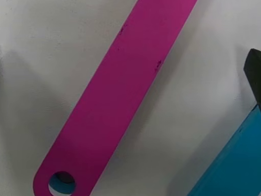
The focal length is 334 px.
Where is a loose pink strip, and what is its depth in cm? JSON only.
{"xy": [132, 62], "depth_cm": 12.1}
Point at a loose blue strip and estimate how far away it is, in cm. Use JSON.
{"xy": [249, 155], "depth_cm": 12.2}
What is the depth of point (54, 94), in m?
0.130
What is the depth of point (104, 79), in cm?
12.0
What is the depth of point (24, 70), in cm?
13.1
